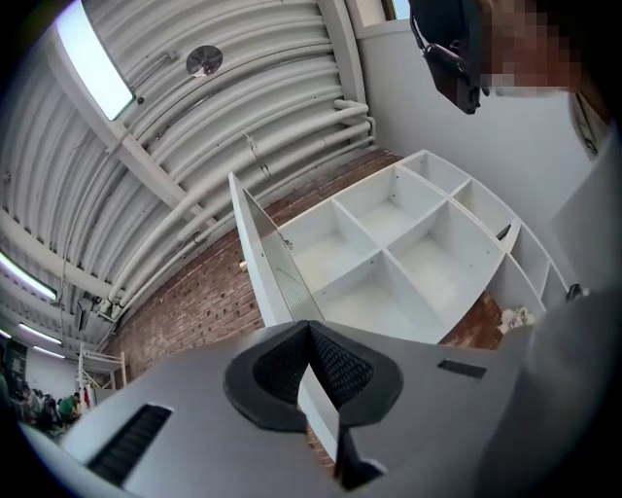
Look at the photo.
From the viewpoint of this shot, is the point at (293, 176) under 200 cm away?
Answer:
Yes
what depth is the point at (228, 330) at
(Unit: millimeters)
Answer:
773 mm
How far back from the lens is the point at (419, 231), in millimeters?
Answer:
539 mm
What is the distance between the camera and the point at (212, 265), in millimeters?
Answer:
1087 mm
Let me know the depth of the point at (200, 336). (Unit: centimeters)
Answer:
79.7 cm
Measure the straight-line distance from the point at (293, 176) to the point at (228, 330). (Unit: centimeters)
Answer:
118.9 cm
